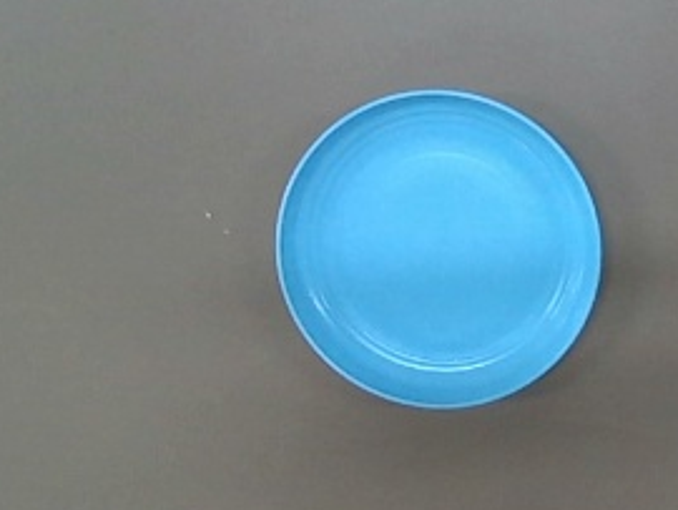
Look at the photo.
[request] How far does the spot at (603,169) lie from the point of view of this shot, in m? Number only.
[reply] 0.582
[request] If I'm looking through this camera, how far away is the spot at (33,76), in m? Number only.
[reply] 0.650
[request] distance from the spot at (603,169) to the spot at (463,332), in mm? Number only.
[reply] 136
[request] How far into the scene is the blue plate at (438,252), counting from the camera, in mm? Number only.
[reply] 610
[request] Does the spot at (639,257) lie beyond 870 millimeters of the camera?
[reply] Nope.
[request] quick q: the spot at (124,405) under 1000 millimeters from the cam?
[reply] Yep.
